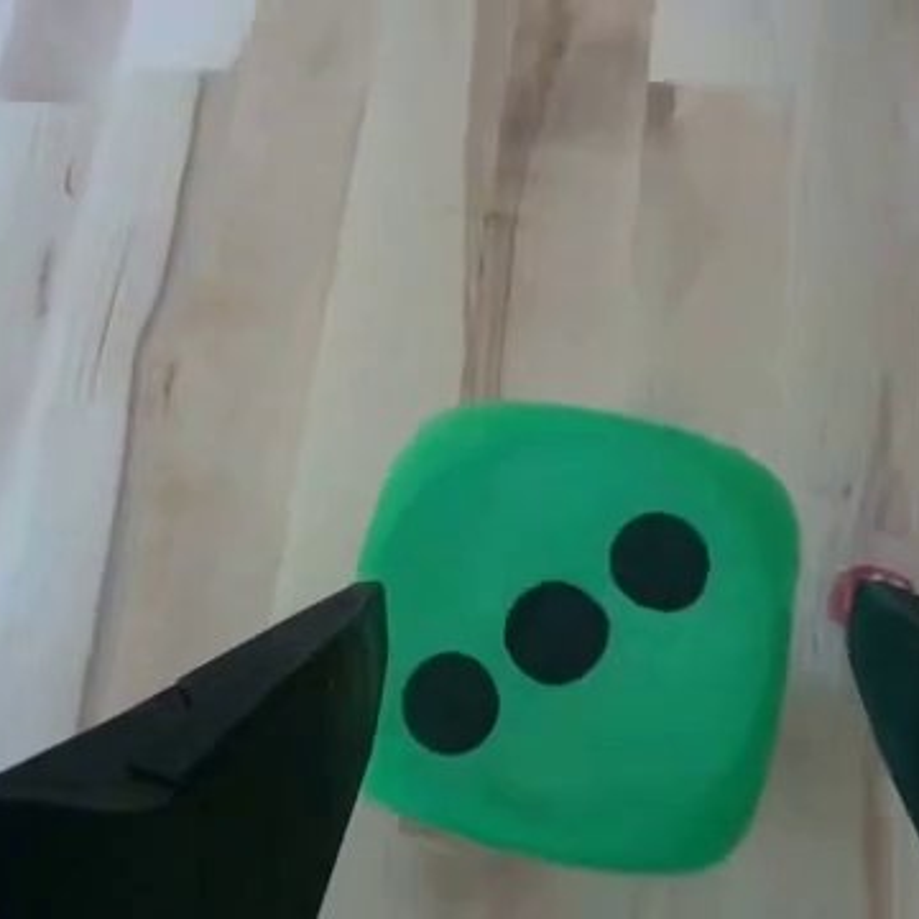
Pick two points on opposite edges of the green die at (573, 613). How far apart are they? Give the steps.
Real size ≈ 7.5 cm
Opposite edges: (543, 855), (599, 412)
Size in the image = √((599 - 543)² + (855 - 412)²) = 447 px
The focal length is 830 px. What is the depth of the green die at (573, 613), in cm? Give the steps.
Distance = focal length · real size / size in the image = 830 · 7.5 / 447 = 13.9 cm
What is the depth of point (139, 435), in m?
0.242
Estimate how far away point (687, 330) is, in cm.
23.3
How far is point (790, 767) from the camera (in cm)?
20.5
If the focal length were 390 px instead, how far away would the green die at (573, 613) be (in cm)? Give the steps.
Distance = focal length · real size / size in the image = 390 · 7.5 / 447 = 6.5 cm
